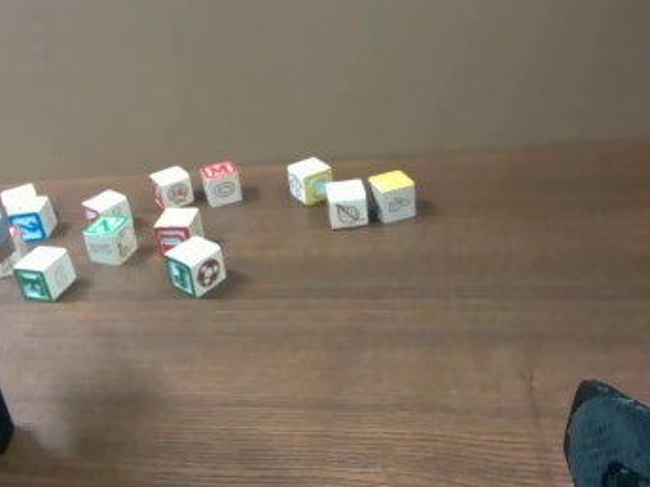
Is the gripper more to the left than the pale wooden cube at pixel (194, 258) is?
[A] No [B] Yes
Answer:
A
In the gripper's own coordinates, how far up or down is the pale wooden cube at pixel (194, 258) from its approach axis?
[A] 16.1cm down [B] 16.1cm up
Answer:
A
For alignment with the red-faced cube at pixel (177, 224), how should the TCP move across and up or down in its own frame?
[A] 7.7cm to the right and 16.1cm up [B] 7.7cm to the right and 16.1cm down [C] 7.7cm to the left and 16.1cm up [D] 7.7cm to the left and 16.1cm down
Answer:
D
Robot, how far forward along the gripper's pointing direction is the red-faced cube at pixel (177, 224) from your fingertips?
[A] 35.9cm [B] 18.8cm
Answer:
A
